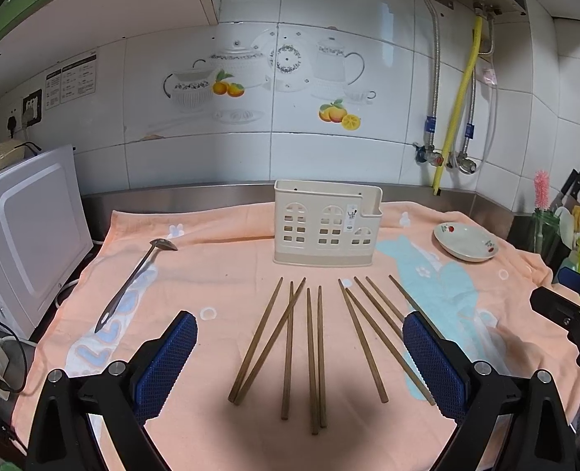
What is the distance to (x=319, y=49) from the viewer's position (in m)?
0.434

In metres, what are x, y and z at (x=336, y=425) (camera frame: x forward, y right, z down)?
(0.207, 0.046, 0.196)

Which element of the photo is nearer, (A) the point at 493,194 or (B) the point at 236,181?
(B) the point at 236,181

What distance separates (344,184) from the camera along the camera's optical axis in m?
0.466

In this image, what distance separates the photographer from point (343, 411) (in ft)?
0.730

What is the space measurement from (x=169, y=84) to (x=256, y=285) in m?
0.438

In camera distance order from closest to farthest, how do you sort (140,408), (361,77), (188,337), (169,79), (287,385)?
1. (140,408)
2. (188,337)
3. (287,385)
4. (169,79)
5. (361,77)

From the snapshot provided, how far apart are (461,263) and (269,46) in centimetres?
63.1

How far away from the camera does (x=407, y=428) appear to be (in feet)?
0.637

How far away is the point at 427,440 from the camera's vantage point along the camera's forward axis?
175 millimetres

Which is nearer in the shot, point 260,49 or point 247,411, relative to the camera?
point 247,411

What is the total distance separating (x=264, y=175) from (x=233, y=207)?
99mm

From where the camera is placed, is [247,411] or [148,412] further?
[247,411]

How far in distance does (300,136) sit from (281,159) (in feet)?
0.212

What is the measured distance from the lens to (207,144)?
0.495 metres

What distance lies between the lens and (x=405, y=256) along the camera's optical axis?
0.518 meters

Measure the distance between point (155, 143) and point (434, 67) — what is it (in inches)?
25.98

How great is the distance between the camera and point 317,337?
320 mm

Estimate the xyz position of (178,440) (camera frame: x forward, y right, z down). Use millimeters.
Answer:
(176, -115, 203)

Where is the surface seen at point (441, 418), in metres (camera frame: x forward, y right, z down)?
(0.196, 0.171, 0.208)

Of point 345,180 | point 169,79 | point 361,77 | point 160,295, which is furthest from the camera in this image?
point 345,180

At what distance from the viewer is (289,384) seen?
0.255 metres

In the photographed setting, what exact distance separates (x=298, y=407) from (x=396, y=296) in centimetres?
25.7
